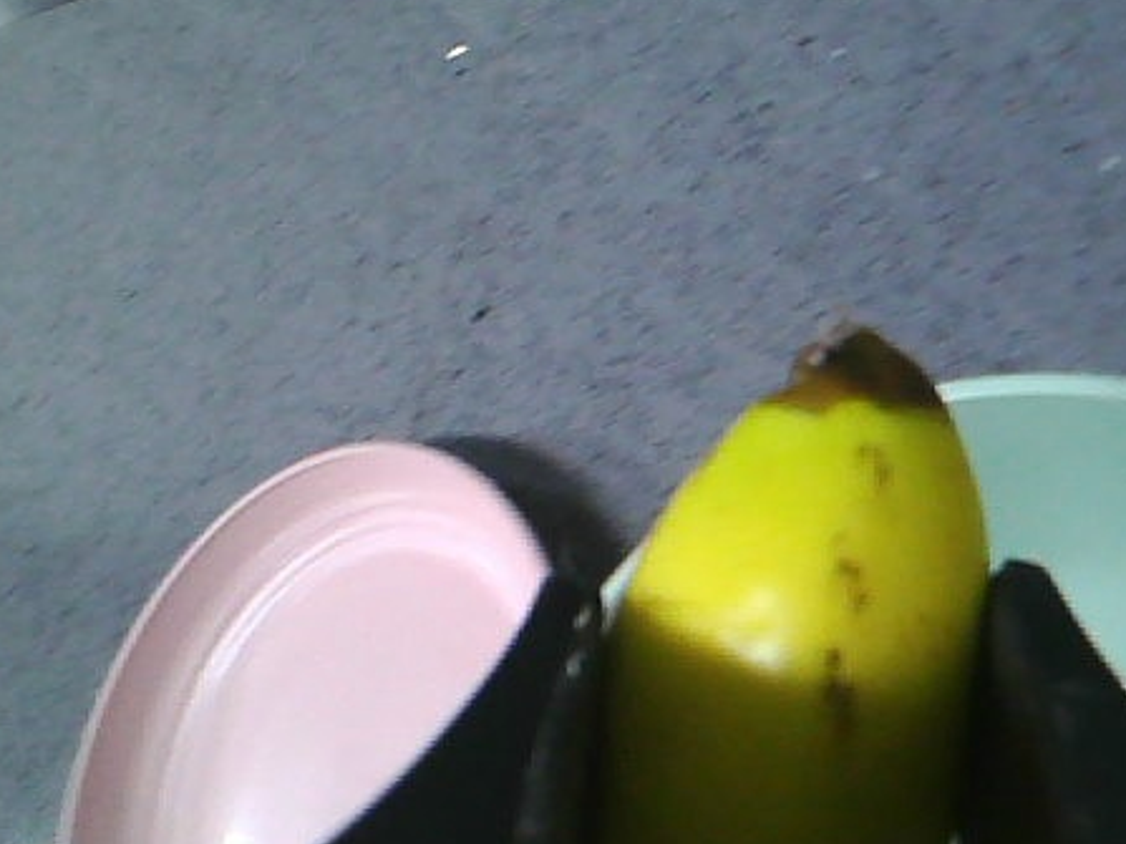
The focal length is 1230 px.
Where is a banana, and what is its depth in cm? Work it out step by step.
Pixel: (797, 621)
Edges: (613, 627), (972, 665)
Span in the image = sqrt((972 - 613)**2 + (665 - 627)**2) = 361 px
Actual span ~ 2.8 cm
Depth = focal length * actual span / span in the image = 1230 * 2.8 / 361 = 9.5 cm
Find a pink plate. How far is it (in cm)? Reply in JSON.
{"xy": [326, 628], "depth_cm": 39.0}
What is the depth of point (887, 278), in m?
0.34
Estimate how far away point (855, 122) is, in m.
0.36
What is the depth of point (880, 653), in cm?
9.0
